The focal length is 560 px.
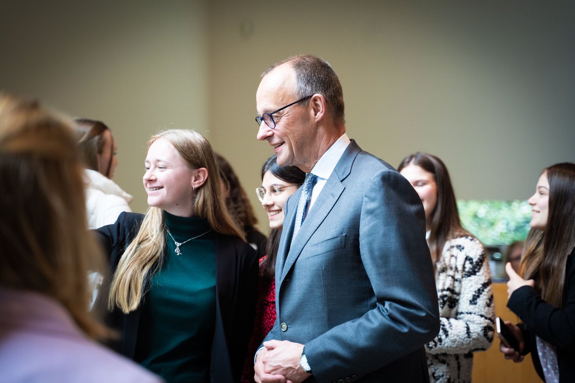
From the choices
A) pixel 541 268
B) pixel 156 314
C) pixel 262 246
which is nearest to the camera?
pixel 156 314

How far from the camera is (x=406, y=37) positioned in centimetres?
599

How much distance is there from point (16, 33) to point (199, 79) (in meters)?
2.22

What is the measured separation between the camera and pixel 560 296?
7.68ft

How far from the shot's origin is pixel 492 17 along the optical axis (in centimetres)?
587

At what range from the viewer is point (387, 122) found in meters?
6.00

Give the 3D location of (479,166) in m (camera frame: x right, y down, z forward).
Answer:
(2.03, -0.27, 5.87)

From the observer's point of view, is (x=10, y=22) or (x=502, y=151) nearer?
(x=10, y=22)

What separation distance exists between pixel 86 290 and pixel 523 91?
589cm

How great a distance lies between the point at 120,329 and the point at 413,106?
183 inches

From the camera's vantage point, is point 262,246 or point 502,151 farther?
point 502,151

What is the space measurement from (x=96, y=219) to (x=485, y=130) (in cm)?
446

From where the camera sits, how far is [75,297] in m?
0.78

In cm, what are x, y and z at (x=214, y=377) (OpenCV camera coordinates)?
(-26, 67, 202)

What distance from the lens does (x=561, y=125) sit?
228 inches

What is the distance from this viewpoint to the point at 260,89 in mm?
1905

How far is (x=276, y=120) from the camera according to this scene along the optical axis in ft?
6.01

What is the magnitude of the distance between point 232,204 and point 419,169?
131 cm

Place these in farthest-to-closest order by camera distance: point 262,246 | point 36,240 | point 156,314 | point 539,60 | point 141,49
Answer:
point 539,60, point 141,49, point 262,246, point 156,314, point 36,240

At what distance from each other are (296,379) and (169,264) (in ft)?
2.55

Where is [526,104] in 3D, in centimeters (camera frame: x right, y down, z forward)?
(251, -91, 585)

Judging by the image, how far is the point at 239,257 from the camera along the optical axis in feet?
7.22

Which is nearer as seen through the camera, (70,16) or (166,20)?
(70,16)
